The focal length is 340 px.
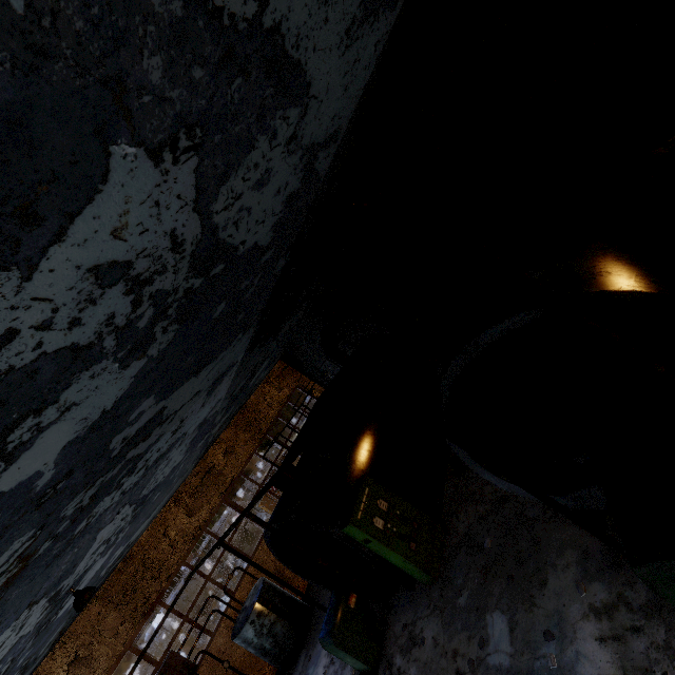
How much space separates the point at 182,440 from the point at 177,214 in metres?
7.86

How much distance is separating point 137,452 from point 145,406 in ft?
5.52

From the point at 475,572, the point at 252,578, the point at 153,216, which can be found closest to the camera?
the point at 153,216

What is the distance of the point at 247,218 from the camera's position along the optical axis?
4.34 m

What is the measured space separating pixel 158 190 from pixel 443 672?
881 centimetres

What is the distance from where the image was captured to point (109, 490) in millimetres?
5953

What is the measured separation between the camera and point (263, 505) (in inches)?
1129

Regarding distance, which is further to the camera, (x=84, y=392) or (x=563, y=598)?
(x=563, y=598)

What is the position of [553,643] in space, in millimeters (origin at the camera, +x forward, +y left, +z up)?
(4914, -3140, -4461)

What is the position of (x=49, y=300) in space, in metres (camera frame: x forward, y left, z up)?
(2.26, 1.93, 0.25)

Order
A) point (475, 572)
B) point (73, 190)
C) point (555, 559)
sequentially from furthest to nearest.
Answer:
1. point (475, 572)
2. point (555, 559)
3. point (73, 190)

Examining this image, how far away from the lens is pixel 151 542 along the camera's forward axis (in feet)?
42.8

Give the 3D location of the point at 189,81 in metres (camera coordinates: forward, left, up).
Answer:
(2.22, 0.98, 1.68)

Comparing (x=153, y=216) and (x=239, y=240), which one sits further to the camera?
(x=239, y=240)

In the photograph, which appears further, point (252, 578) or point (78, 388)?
point (252, 578)

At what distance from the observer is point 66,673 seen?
33.2 ft

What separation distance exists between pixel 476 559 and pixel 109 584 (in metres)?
12.5

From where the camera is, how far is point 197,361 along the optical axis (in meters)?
6.09

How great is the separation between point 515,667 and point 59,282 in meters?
7.69

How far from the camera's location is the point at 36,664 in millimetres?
9516

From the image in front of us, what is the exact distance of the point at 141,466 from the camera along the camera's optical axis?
22.9 feet

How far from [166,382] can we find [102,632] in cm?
1167

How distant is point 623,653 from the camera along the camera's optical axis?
4.17 metres
